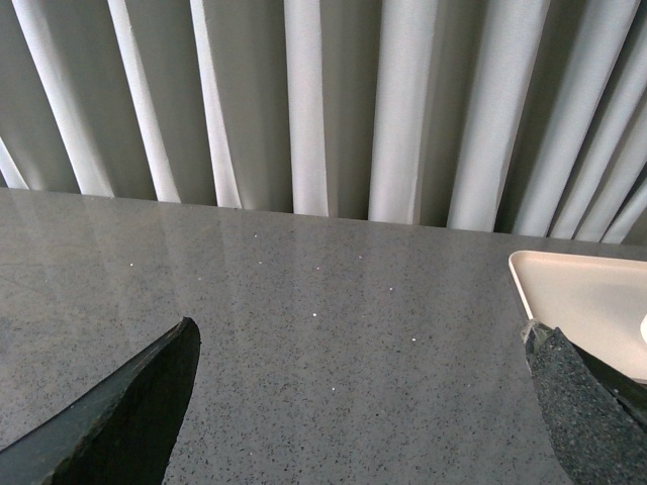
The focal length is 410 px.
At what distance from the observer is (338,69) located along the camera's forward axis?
0.56m

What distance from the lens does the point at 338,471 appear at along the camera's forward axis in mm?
317

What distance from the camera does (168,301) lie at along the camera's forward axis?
49.8 cm

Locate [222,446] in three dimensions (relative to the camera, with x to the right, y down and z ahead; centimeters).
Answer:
(-8.3, 16.5, 33.4)

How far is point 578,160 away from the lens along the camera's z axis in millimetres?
570

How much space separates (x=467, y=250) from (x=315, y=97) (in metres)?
0.32

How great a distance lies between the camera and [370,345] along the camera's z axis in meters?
0.43

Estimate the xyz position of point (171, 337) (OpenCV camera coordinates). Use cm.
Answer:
(-3.3, 2.0, 8.8)

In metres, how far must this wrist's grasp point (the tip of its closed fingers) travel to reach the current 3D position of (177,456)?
0.30

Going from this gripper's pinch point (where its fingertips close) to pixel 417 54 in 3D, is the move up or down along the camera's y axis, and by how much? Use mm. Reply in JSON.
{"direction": "up", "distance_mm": 275}

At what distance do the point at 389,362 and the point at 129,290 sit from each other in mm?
339

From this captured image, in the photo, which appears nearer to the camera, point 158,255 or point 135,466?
point 135,466

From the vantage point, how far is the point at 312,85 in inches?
22.03

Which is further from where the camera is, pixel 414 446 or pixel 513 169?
pixel 513 169

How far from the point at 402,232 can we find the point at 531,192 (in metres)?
0.20

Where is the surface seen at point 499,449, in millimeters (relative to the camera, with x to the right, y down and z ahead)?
(148, 168, 334)

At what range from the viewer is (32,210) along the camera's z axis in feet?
2.36

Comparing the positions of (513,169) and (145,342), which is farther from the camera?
(513,169)

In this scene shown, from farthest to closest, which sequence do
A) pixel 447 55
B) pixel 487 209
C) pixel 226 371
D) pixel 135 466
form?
pixel 487 209 → pixel 447 55 → pixel 226 371 → pixel 135 466

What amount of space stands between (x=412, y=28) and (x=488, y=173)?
0.23 m

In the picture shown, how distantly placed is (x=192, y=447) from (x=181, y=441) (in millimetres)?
12

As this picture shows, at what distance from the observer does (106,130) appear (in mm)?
700

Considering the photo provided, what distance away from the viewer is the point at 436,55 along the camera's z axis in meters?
0.53

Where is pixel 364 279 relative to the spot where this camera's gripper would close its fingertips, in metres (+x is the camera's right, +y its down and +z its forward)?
(0.047, 0.020, 0.437)

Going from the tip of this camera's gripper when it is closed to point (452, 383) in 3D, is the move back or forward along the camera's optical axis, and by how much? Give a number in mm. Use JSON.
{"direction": "forward", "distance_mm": 289}

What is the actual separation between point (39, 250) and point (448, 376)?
602 mm

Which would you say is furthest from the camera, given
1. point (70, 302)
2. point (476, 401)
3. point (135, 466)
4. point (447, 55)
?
point (447, 55)
